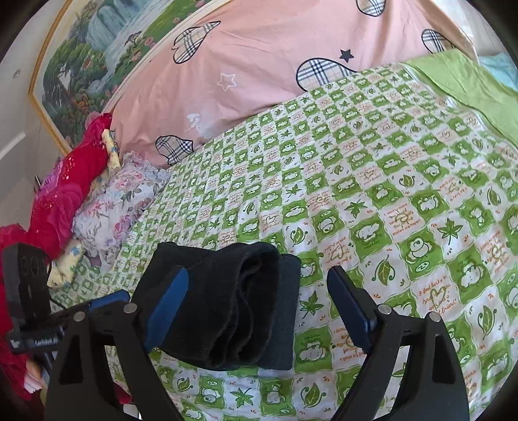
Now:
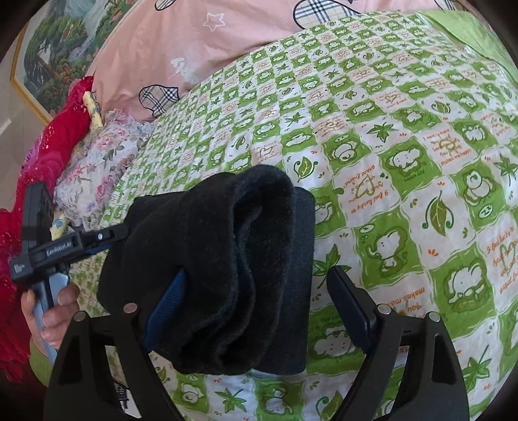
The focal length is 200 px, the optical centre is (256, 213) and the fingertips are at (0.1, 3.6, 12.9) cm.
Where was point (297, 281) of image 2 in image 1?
[285, 314]
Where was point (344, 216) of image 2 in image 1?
[322, 272]
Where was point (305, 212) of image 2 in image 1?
[291, 271]
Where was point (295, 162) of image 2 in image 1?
[291, 231]
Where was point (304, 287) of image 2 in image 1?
[290, 317]
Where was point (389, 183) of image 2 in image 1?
[354, 250]
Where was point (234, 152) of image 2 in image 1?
[246, 216]
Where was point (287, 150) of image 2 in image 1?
[286, 220]
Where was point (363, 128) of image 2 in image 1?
[342, 205]
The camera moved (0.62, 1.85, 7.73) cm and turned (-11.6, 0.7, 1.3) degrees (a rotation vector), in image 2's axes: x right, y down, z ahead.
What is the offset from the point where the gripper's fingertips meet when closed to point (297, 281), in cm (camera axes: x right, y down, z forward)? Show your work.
Match in image 1: (285, 314)
Lens distortion: too large to triangulate
Depth by eye ≈ 11.1 cm
Right of the camera ≈ 2.4 cm
Down from the camera ≈ 4.0 cm
From the fingertips = (right, down, depth) − fingertips = (2.4, 4.0, 11.1) − (0.1, 3.6, 12.9) = (2.3, 0.4, -1.8) cm
If I closed now, would that point be between the fingertips? maybe
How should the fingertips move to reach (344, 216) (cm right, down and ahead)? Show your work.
Match in image 1: (322, 272)
Lens distortion: small
Without the rotation = (322, 272) rotated by (11.6, -0.7, -1.3) degrees = (318, 228)
Disparity in x = 318 − 344 = -26 px
Pixels from centre = 318 − 256 = 62 px
Depth = (focal length × move right − pixels from centre × move ahead) ÷ disparity = (200 × 0.62 − 62 × 7.73) ÷ (-26) = (124 − 479.26) ÷ (-26) = -355.26 ÷ (-26) = 13.7 cm
Right of the camera ≈ 6.5 cm
Down from the camera ≈ 0.2 cm
From the fingertips = (right, down, depth) − fingertips = (6.5, 0.2, 13.7) − (0.1, 3.6, 12.9) = (6.4, -3.4, 0.8) cm
If I closed now, would that point be between the fingertips? no
